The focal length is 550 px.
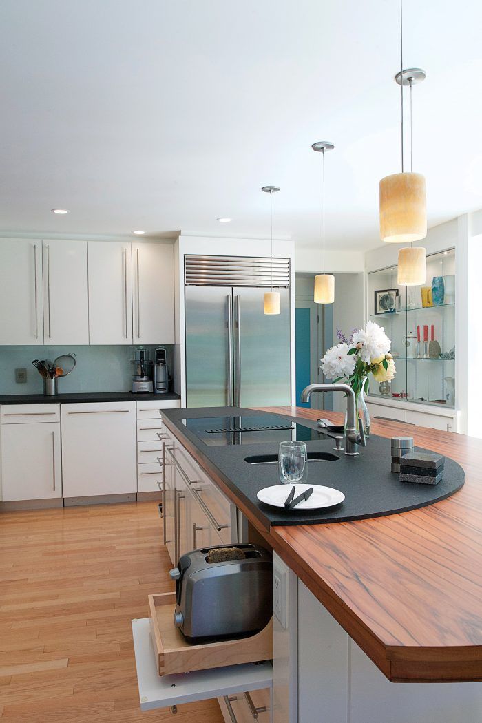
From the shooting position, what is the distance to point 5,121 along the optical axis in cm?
267

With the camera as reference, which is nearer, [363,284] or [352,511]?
[352,511]

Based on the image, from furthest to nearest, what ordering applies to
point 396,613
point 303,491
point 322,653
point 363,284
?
point 363,284 → point 303,491 → point 322,653 → point 396,613

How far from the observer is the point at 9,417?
4742 mm

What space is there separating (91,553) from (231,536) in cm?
232

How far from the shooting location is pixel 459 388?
14.9ft

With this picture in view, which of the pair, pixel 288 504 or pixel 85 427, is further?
pixel 85 427

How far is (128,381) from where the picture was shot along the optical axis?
568 cm

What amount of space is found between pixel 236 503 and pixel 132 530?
2.82m

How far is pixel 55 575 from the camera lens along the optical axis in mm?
3324

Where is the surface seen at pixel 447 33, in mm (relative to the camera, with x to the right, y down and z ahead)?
(729, -1156, 1933)

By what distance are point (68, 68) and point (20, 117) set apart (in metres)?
0.58

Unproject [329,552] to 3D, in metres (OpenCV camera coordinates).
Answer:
(0.18, 0.40, 1.14)

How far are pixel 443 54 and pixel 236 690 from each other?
2220 millimetres

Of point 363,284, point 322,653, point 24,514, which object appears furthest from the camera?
point 363,284

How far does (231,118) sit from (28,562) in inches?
116

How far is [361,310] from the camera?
6203mm

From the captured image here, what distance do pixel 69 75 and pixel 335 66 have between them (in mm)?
1067

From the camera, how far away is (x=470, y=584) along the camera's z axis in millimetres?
994

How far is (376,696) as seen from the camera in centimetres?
118

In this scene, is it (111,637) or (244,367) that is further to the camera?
(244,367)

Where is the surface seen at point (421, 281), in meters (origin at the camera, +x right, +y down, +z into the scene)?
(0.86, -0.38, 2.62)

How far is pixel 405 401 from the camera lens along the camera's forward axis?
5418mm
